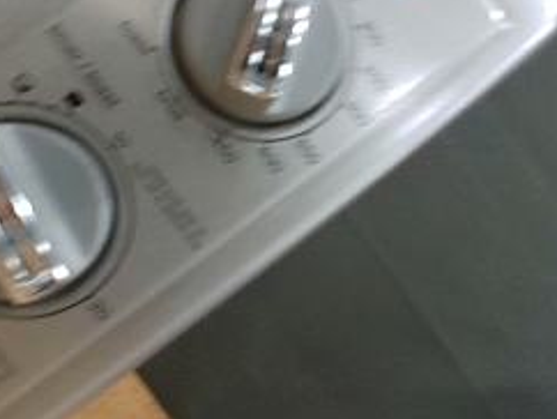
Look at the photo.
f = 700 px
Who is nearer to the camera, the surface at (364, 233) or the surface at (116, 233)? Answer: surface at (116, 233)
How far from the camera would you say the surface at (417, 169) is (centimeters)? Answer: 50.0
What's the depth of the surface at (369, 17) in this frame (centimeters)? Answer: 15.5
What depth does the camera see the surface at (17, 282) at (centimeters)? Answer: 12.2
